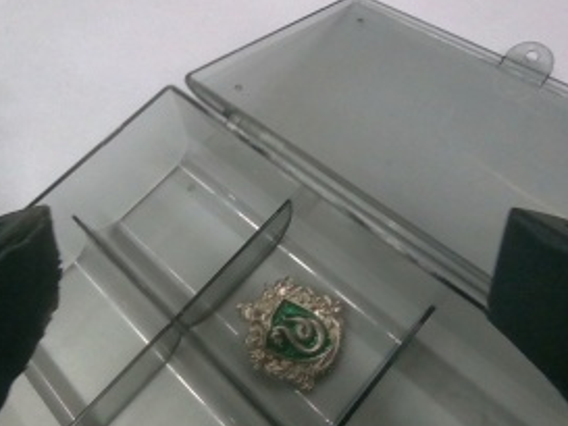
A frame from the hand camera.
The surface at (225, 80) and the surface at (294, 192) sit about 7.3 centimetres from each other.
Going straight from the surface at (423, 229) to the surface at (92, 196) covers 13.8 centimetres.
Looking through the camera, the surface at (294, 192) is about 19.6 centimetres away.
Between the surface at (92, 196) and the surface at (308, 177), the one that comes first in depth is the surface at (308, 177).
